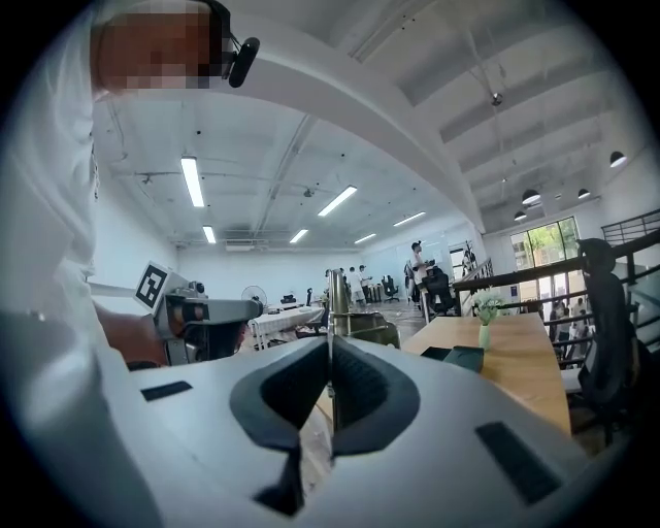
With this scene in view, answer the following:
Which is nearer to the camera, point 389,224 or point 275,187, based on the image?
point 275,187

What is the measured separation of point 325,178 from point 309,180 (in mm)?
359

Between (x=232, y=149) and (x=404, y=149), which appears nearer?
(x=404, y=149)

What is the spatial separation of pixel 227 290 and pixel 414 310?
5635mm

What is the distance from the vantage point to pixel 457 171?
9.424 feet

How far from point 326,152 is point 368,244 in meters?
3.967

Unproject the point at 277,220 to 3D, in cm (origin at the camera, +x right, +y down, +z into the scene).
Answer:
(-166.0, -128.1, 473.0)

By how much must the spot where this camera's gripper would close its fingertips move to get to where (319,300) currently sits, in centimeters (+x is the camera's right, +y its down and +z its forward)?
(-34.0, 122.1, 471.6)

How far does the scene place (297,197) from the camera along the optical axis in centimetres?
382.4

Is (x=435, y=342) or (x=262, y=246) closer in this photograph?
(x=435, y=342)

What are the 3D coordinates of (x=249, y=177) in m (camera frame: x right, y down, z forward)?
(-1.570, -1.601, 2.612)

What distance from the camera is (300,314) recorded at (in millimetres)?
2503

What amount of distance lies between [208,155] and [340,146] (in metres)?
2.284

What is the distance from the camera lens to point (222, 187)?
263.9cm

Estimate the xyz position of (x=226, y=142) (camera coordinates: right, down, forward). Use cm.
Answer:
(-157.0, -178.2, 175.8)

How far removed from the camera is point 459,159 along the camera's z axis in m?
2.746

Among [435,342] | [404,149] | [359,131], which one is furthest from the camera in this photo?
[404,149]

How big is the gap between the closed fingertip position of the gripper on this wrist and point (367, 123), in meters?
1.207

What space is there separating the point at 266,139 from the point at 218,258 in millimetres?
4114

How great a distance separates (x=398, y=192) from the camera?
4.361 meters

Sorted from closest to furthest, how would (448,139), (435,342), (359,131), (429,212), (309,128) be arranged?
(435,342), (359,131), (309,128), (448,139), (429,212)

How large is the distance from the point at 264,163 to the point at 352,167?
71.67 inches

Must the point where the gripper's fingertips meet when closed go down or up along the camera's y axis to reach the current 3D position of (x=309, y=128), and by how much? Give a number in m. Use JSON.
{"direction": "up", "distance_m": 1.920}

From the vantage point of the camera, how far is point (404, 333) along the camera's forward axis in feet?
8.539

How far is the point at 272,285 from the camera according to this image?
16.424 feet

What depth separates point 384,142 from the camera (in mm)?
983

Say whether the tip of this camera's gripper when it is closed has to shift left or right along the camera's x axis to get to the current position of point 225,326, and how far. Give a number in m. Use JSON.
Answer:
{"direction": "left", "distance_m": 0.144}
